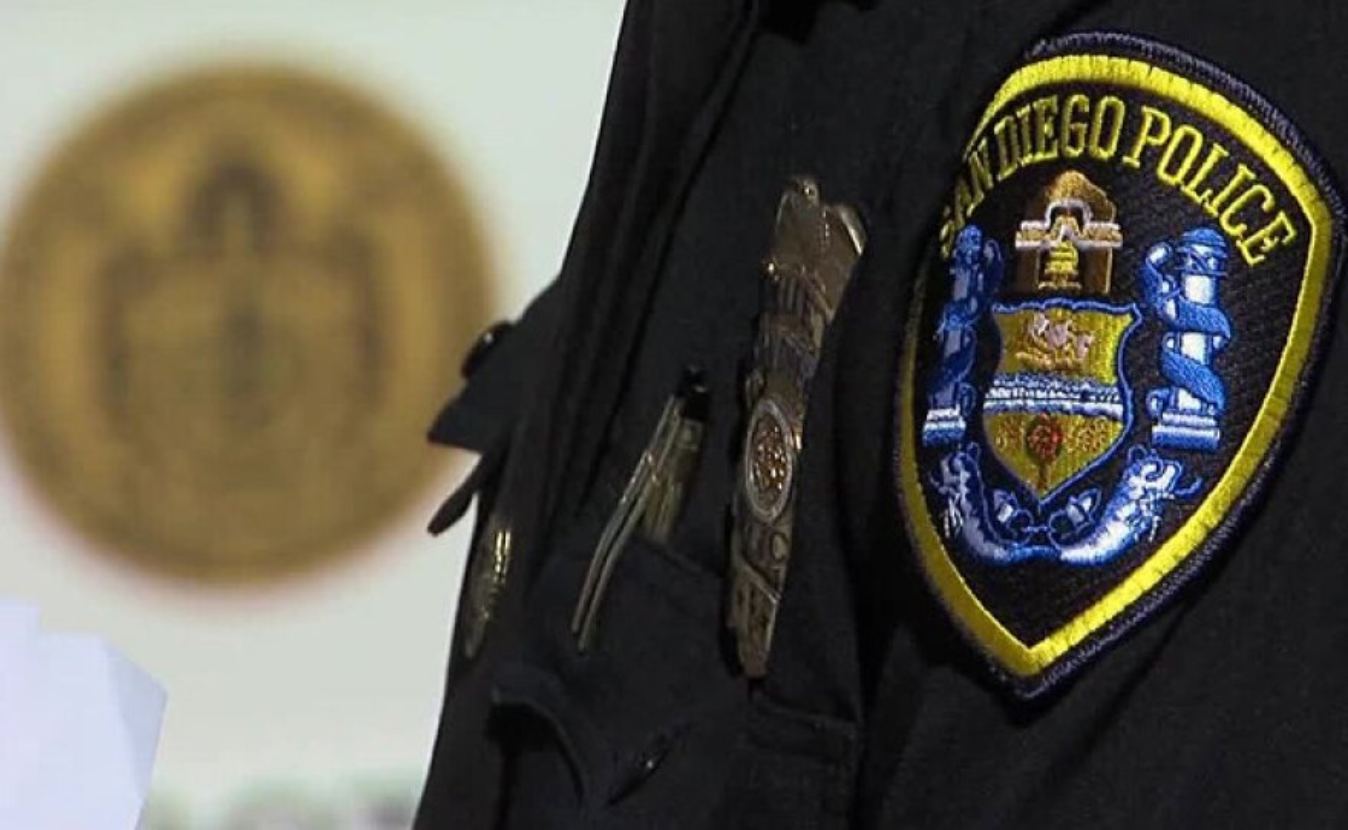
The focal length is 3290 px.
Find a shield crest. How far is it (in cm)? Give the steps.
Pixel: (1057, 389)
Opposite edges: (1037, 499), (1076, 300)
Size in pixels = sqrt((1076 - 1037)^2 + (499 - 300)^2) = 203 px
True size: about 3.6 cm
Distance = focal length * true size / size in pixels = 3290 * 3.6 / 203 = 58.3 cm
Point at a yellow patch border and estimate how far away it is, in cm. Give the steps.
Pixel: (1258, 432)
Opposite edges: (1024, 676), (1230, 101)
Size in pixels = sqrt((1230 - 1024)^2 + (676 - 101)^2) = 611 px
True size: about 10.5 cm
Distance = focal length * true size / size in pixels = 3290 * 10.5 / 611 = 56.5 cm
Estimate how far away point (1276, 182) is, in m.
0.56
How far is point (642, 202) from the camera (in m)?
0.75
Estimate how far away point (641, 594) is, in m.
0.73
